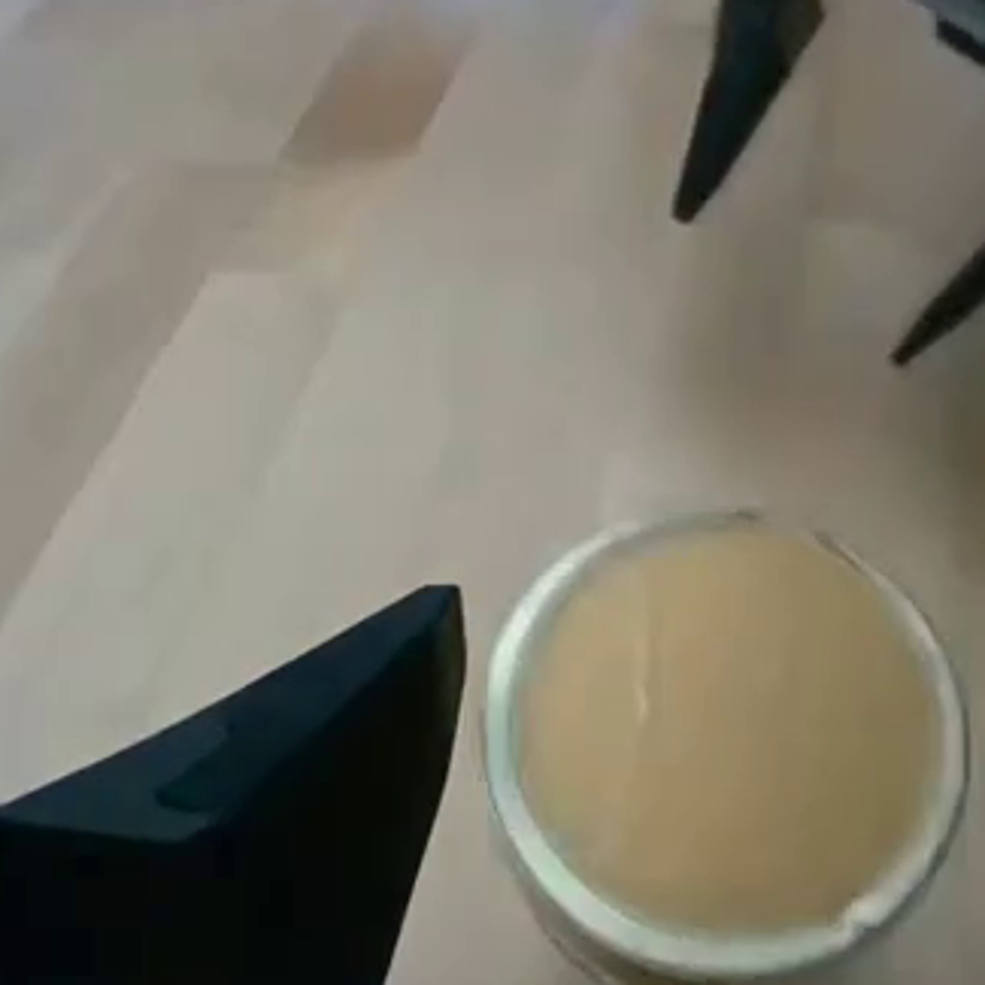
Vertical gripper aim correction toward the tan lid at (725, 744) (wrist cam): down
